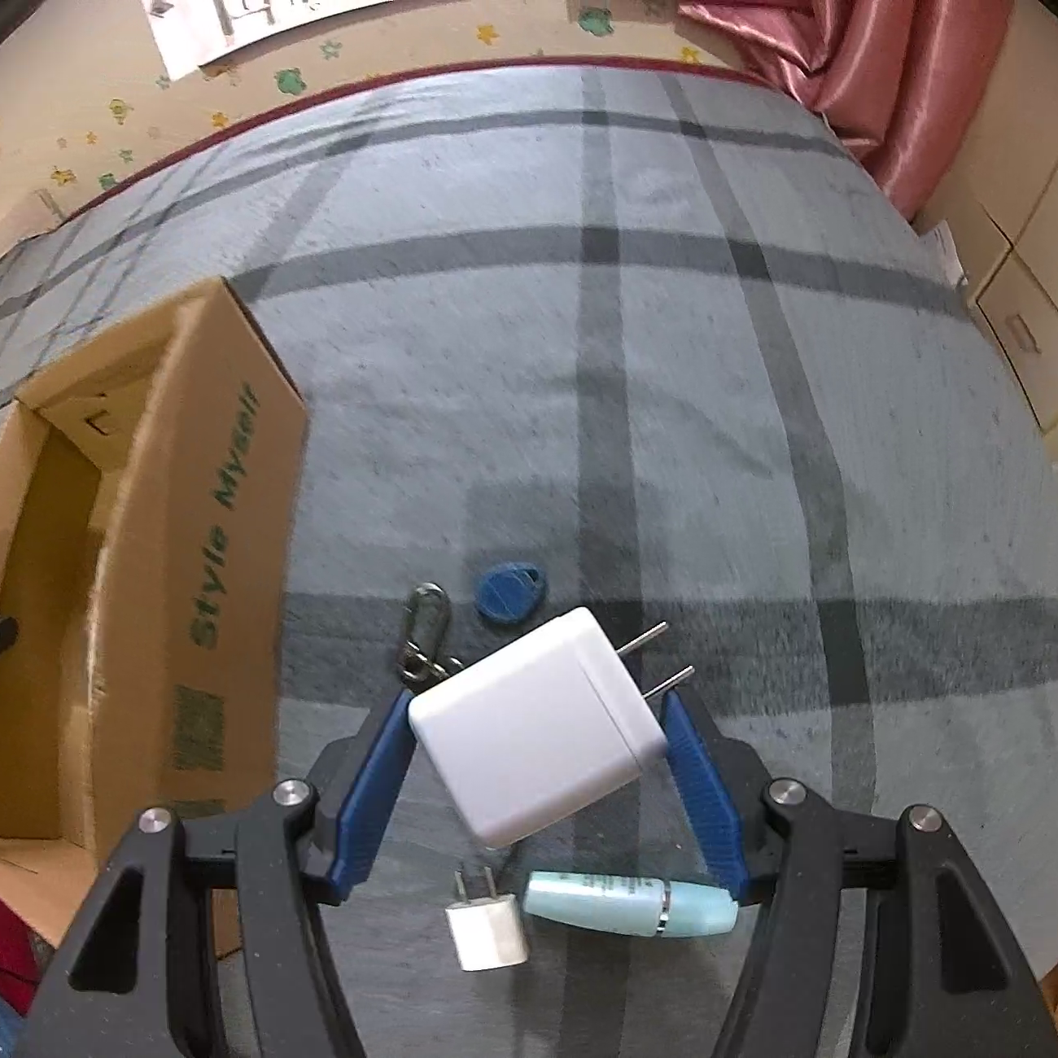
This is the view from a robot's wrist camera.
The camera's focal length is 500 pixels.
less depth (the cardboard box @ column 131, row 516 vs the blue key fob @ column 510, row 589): cardboard box
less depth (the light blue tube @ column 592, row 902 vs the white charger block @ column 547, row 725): white charger block
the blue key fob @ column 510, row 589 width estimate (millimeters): 32
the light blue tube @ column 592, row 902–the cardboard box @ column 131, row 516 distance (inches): 9
